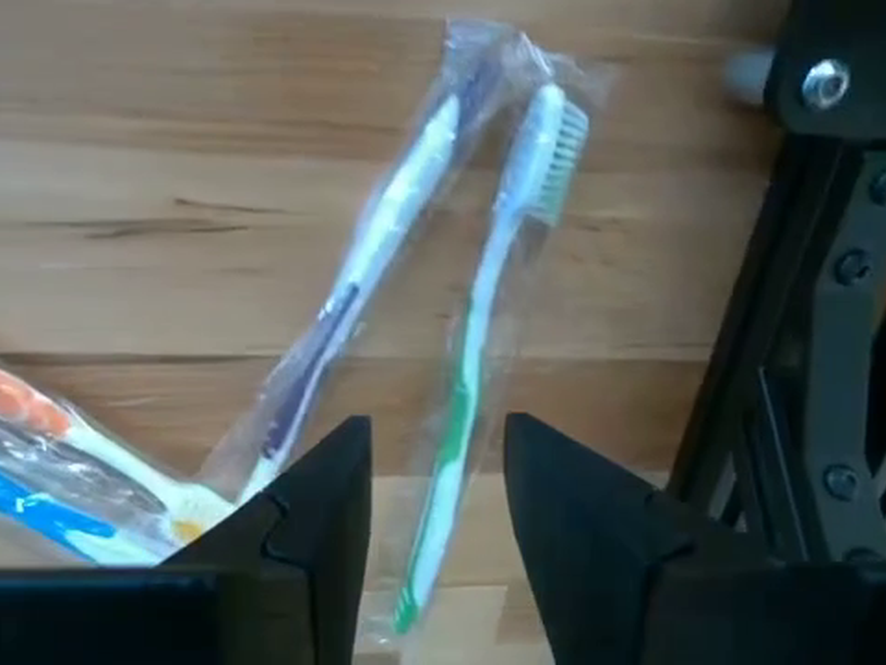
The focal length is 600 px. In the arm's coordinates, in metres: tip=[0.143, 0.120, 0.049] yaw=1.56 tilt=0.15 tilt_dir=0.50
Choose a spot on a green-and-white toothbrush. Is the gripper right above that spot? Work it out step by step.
Green-and-white toothbrush: pixel (473, 351)
Going straight down, the gripper lands at: (412, 288)
Offset right in the picture ≈ 0.018 m
Offset up in the picture ≈ -0.020 m
Picture right, in the arm's axes = (cos(yaw), sin(yaw)) = (cos(1.56), sin(1.56)) = (0.011, 1.000)
Picture up, in the arm's axes = (-sin(yaw), cos(yaw)) = (-1.000, 0.011)
Move = offset right · picture right + offset up · picture up = 0.018 · (0.011, 1.000) + (-0.020) · (-1.000, 0.011) = (0.020, 0.018) m
Goal = tip + move = (0.143, 0.120) + (0.020, 0.018) = (0.163, 0.138) m
Distance to move = √(0.020² + 0.018²) = 0.027 m
Lined up (within 0.02 m)? 0.027 ≥ 0.02, so no
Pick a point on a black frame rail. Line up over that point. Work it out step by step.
Black frame rail: pixel (822, 372)
Going straight down, the gripper lands at: (412, 288)
Offset right in the picture ≈ 0.107 m
Offset up in the picture ≈ -0.015 m
Picture right, in the arm's axes = (cos(yaw), sin(yaw)) = (cos(1.56), sin(1.56)) = (0.011, 1.000)
Picture up, in the arm's axes = (-sin(yaw), cos(yaw)) = (-1.000, 0.011)
Move = offset right · picture right + offset up · picture up = 0.107 · (0.011, 1.000) + (-0.015) · (-1.000, 0.011) = (0.016, 0.107) m
Goal = tip + move = (0.143, 0.120) + (0.016, 0.107) = (0.159, 0.227) m
Distance to move = √(0.016² + 0.107²) = 0.108 m
Lined up before moving (within 0.02 m)? 0.108 ≥ 0.02, so no
